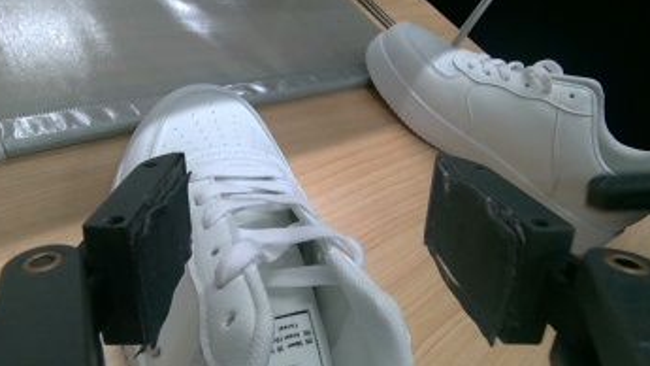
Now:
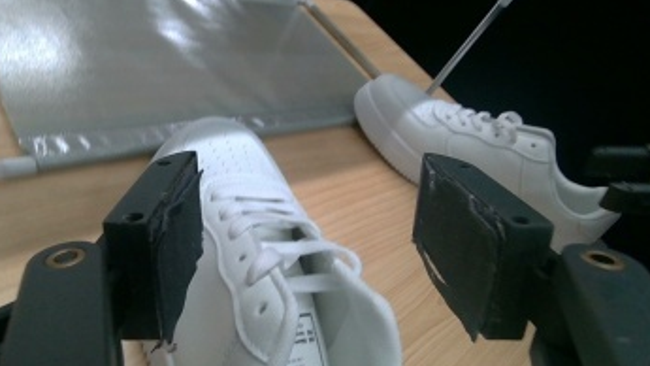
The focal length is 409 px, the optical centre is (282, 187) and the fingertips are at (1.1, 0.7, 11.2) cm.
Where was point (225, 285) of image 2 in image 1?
[193, 287]
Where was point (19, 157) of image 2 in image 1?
out of view
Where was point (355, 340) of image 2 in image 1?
[357, 342]
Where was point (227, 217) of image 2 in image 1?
[202, 202]
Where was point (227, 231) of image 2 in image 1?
[201, 218]
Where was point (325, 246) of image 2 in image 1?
[319, 232]
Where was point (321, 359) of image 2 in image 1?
[321, 363]
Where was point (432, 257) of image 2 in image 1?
[445, 259]
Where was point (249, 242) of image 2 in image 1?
[225, 232]
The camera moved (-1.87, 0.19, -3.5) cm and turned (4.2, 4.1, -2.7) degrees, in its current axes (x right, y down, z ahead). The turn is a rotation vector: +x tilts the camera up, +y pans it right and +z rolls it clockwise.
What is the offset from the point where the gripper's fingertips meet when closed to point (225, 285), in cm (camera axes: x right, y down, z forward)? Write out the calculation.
Same point in image 1: (193, 287)
Lens distortion: small
Corrected for the turn = (193, 287) rotated by (-4.2, -4.1, 2.7) degrees = (154, 316)
Parallax in x = 154 - 225 = -71 px
Pixels from centre = 154 - 282 = -128 px
Depth = (focal length * move right - pixels from centre * move ahead) / parallax = (409 * (-1.87) - (-128) * (-3.5)) / (-71) = (-764.83 - 448) / (-71) = -1212.83 / (-71) = 17.1 cm
Right of the camera = (x - centre x) * depth / focal length = (225 - 282) * 17.1 / 409 = -2.4 cm
Down from the camera = (y - centre y) * depth / focal length = (285 - 187) * 17.1 / 409 = 4.1 cm
From the fingertips = (right, down, depth) - fingertips = (-2.4, 4.1, 17.1) - (1.1, 0.7, 11.2) = (-3.5, 3.4, 5.9) cm
Is that point where the fingertips would close? no
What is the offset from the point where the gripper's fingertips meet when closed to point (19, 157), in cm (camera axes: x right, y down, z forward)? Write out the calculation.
Same point in image 1: out of view, so can't triangulate
Depth: about 25.6 cm
Right of the camera = (x - centre x) * depth / focal length = (19 - 282) * 25.6 / 409 = -16.5 cm
Down from the camera = (y - centre y) * depth / focal length = (157 - 187) * 25.6 / 409 = -1.9 cm
From the fingertips = (right, down, depth) - fingertips = (-16.5, -1.9, 25.6) - (1.1, 0.7, 11.2) = (-17.6, -2.6, 14.4) cm
Is that point where the fingertips would close? no
